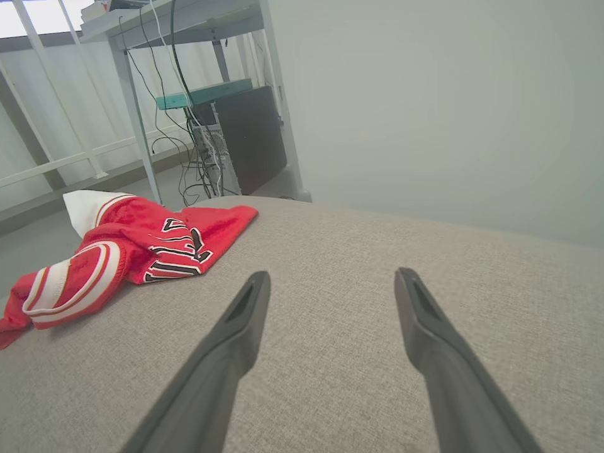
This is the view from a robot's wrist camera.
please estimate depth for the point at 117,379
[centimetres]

roughly 23.4 cm

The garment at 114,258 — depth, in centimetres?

roughly 32.3 cm

